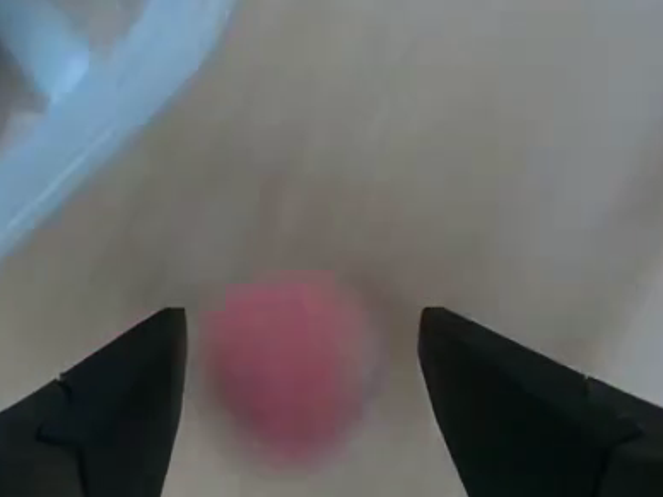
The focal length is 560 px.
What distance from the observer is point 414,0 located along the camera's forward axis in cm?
11.9

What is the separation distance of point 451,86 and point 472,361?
0.202 feet

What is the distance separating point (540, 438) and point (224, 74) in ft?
0.291

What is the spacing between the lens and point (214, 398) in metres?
0.120

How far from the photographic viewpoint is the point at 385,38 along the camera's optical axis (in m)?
0.119

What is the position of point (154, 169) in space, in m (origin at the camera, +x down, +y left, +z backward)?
(-0.017, 0.038, -0.115)

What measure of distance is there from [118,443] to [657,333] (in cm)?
11.7

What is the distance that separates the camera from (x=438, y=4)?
0.394 ft

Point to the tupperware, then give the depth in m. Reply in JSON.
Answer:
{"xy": [76, 159], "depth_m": 0.112}

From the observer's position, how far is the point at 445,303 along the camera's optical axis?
125mm

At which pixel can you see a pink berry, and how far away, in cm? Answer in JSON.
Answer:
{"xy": [287, 361], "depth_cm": 12.2}

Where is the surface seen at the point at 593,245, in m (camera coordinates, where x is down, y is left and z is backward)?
(-0.001, -0.056, -0.128)

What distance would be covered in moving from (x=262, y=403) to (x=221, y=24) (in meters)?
0.083

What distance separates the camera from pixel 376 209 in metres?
0.122

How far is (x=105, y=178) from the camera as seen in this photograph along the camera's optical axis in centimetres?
11.4

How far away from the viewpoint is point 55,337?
0.377 feet
